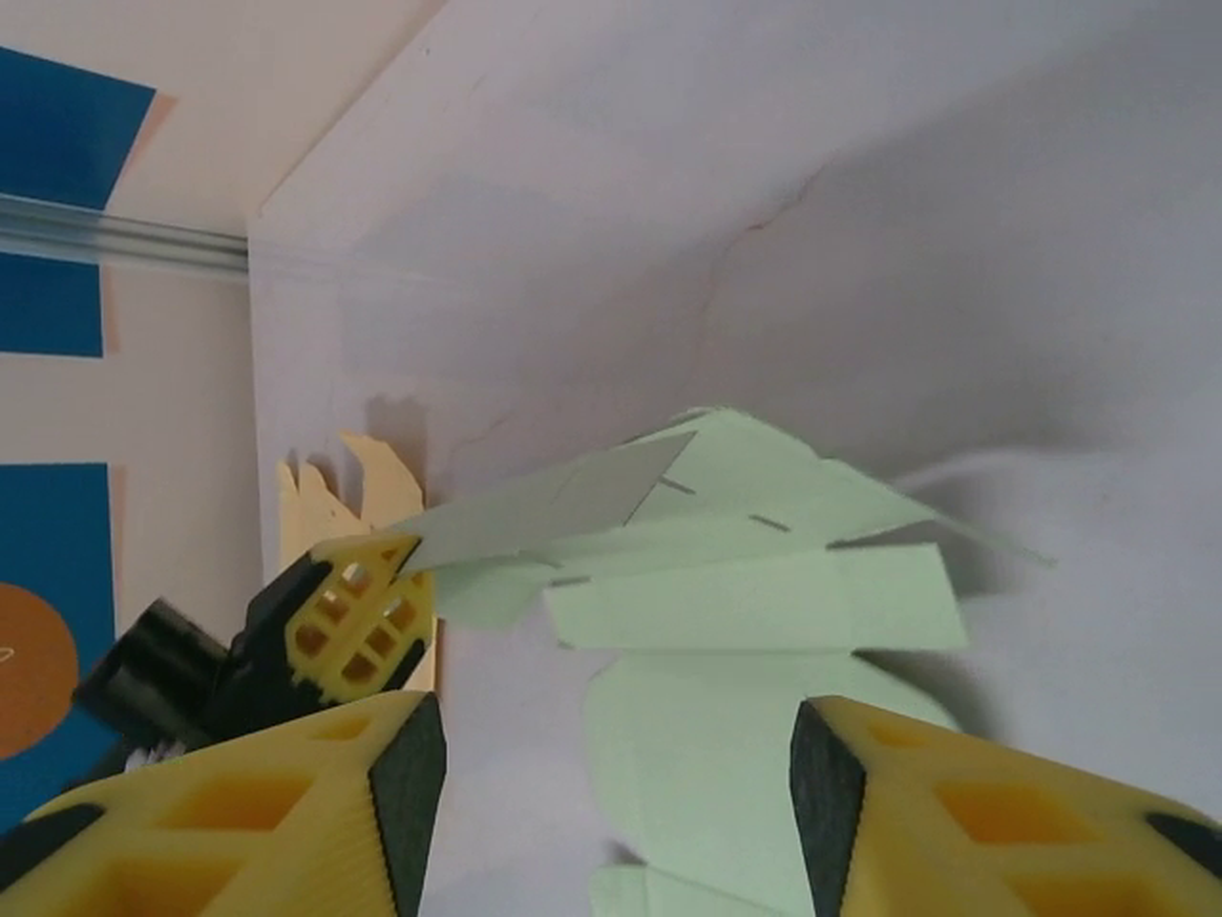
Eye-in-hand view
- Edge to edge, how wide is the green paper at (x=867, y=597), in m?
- approximately 0.039 meters
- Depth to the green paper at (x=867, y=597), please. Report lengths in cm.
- approximately 26.9 centimeters
